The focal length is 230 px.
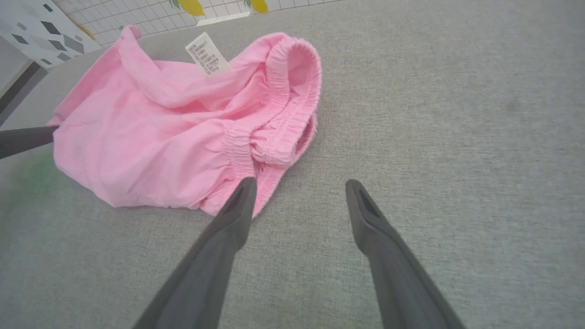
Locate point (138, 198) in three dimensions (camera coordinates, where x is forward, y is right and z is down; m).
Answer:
(0.173, -0.119, 0.027)

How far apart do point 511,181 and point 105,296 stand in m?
0.291

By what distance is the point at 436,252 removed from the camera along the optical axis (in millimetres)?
127

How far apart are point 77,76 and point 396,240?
487 millimetres

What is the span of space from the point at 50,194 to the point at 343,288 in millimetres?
290

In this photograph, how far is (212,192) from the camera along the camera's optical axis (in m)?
0.162

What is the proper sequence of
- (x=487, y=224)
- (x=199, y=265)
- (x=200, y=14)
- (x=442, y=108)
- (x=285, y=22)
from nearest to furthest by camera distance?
(x=199, y=265), (x=487, y=224), (x=442, y=108), (x=285, y=22), (x=200, y=14)

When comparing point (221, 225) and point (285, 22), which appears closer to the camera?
point (221, 225)

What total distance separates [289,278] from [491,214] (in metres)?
0.126

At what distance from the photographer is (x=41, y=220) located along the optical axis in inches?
8.15

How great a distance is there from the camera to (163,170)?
0.160 metres

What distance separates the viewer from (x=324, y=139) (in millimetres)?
180

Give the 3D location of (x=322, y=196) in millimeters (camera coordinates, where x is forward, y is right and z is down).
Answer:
(160, 22, 23)

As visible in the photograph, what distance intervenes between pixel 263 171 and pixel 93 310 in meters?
0.167

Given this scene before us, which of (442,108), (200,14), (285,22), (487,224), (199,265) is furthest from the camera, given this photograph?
(200,14)

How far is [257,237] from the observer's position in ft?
0.514

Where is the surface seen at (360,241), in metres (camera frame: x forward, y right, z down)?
(0.087, 0.027, 0.030)

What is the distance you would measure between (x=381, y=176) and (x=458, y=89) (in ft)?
0.306

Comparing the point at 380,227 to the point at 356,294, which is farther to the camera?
the point at 356,294

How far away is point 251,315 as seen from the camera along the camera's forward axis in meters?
0.137

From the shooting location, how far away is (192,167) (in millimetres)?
157

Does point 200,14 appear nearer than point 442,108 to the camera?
No

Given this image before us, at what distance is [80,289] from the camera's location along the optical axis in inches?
6.76
